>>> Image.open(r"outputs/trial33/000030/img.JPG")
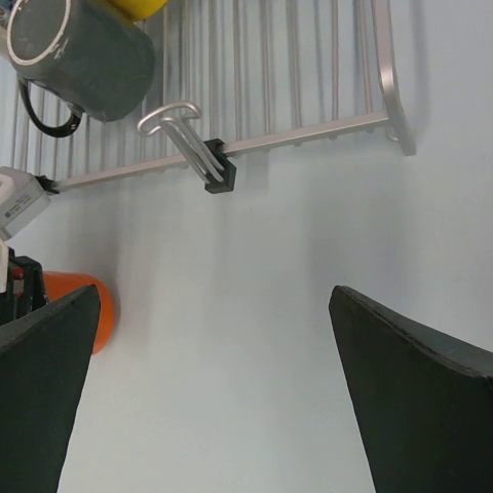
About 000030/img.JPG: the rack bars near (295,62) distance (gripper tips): 10.1 in
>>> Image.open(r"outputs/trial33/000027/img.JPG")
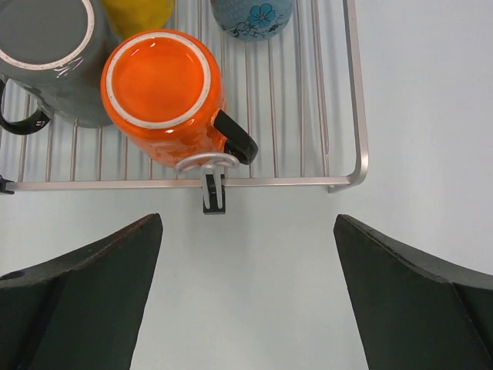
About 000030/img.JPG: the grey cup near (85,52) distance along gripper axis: 8.5 in
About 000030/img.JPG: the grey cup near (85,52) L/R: Left
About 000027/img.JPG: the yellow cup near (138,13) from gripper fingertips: 9.0 in
